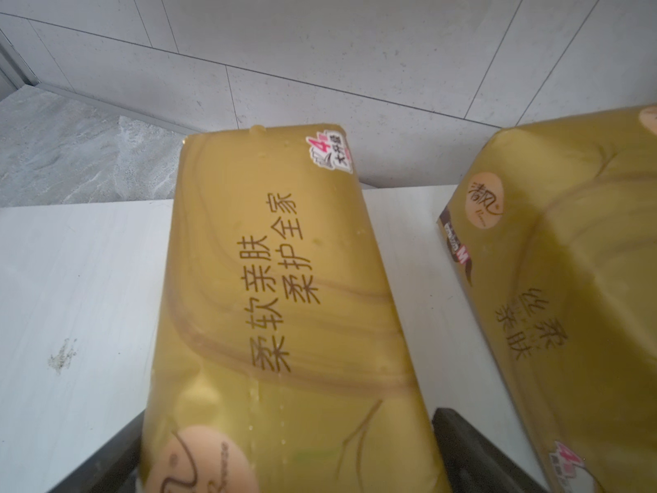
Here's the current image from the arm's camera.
What's the distance to point (86, 195) from the camera position, in centimeters?
28.5 cm
Are the camera and point (596, 359) separated by more than 20 cm?
nope
Between point (86, 376) and point (597, 257), which is further from where the shot was taken?
point (86, 376)
What's the depth to point (316, 18), in centimeters?
23.7 cm
How far away does point (540, 443) sit from the point where this was shot, in centimeters?
12.5 cm
What's the depth to point (92, 139), in centimeters?
33.4 cm
